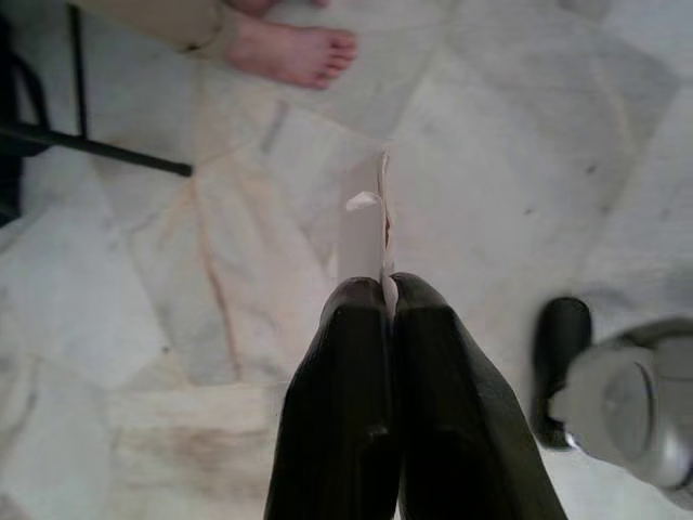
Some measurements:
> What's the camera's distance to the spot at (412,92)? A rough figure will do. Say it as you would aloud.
Sixty-six centimetres.
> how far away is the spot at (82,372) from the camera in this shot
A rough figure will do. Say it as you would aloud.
Eighty-five centimetres.
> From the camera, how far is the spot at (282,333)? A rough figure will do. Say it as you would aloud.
Seventy-one centimetres.
